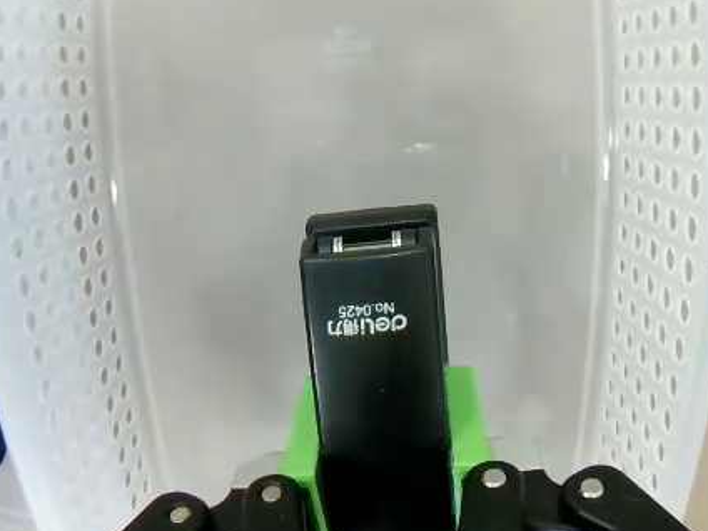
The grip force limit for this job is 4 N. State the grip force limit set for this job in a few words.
4 N

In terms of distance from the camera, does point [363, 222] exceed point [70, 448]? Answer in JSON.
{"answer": false}

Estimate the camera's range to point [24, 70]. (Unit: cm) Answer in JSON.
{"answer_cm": 16.6}

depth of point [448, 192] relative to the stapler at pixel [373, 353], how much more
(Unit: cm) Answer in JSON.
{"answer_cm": 9.5}

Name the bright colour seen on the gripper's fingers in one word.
Green

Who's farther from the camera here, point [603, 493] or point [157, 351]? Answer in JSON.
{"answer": "point [157, 351]"}

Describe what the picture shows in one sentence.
A black stapler sits between the green fingers of a gripper, above a white plastic basket with perforated sides.

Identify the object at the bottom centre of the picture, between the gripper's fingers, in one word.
Stapler

